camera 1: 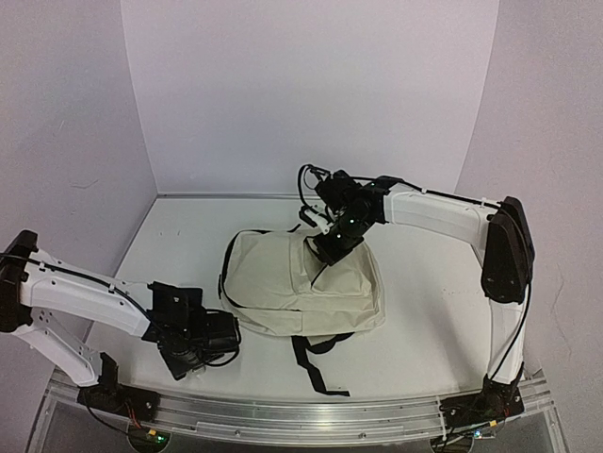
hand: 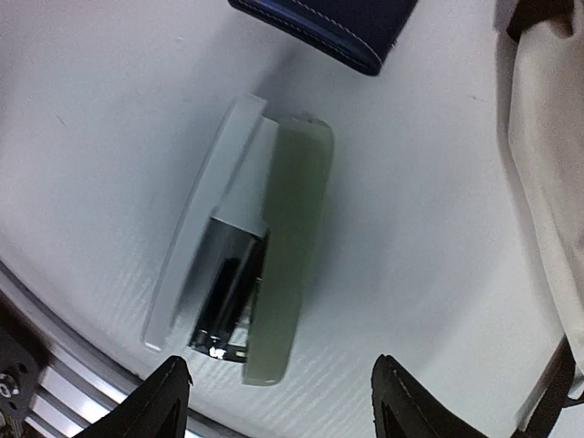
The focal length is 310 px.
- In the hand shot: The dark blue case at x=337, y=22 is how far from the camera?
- about 10.3 centimeters
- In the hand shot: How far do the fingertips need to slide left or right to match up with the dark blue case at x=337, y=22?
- right 2.0 centimeters
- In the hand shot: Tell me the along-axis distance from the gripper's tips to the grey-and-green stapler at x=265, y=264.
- about 2.1 centimeters
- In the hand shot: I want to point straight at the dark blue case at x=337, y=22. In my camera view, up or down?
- up
